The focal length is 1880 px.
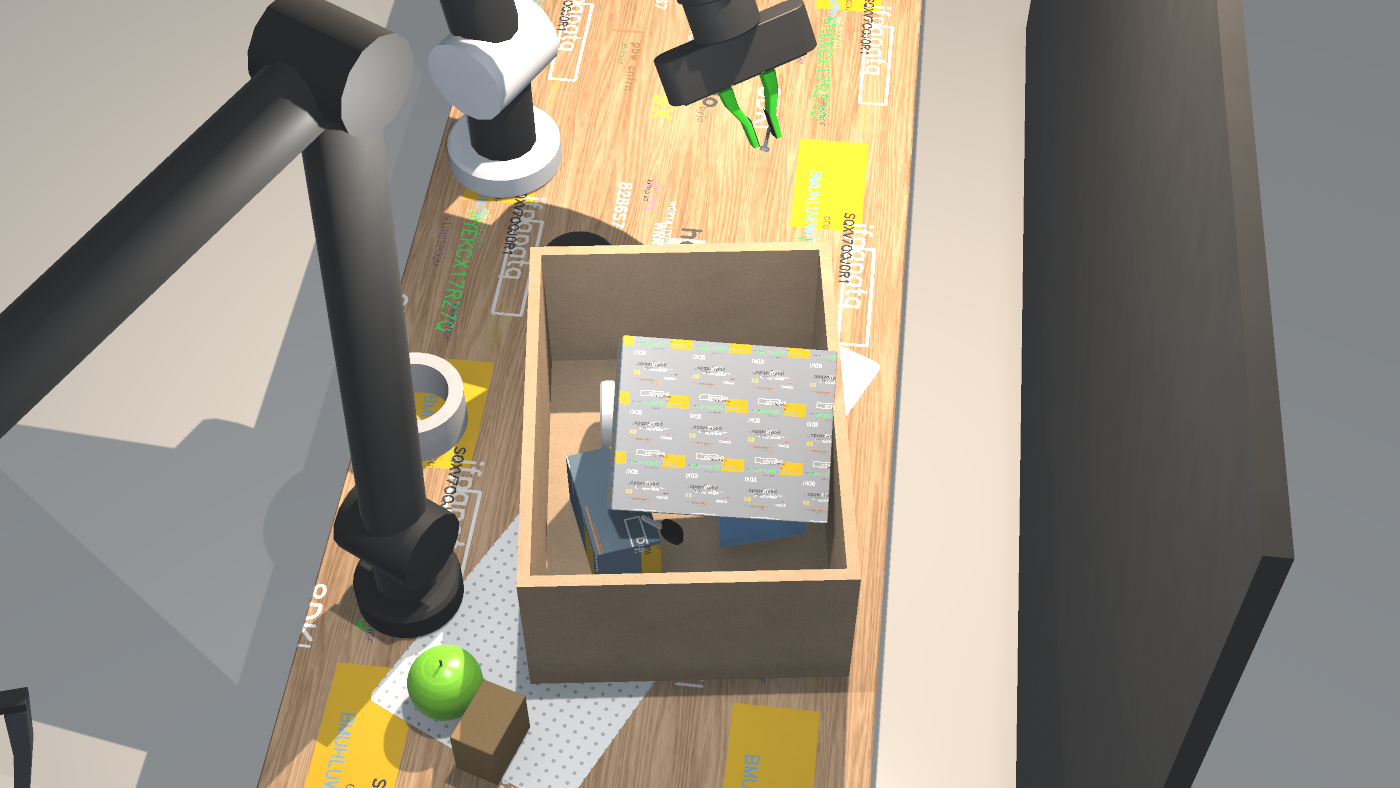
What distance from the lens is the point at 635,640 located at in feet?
5.594

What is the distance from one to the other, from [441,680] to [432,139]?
1.633 meters

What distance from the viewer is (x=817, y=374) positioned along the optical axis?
175.2 cm

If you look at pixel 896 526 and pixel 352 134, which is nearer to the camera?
pixel 352 134

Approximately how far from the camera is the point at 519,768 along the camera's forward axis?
1.709 metres

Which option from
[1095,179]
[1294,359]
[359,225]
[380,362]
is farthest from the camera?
[1294,359]

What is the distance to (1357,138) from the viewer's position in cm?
315.8

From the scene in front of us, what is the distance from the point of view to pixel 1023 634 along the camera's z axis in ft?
8.190

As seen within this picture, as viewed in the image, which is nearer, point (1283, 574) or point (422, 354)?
point (1283, 574)

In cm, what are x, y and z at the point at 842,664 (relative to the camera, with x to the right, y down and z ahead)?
(13.3, 25.2, 174.9)

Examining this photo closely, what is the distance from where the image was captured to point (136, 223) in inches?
49.87

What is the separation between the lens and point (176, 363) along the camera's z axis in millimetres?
2861

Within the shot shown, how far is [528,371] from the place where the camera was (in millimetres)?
1777

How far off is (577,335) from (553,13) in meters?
0.567

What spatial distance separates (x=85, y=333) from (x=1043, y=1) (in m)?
2.108

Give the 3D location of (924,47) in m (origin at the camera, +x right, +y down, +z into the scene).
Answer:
(0.395, -0.610, 3.300)

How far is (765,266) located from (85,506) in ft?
4.200
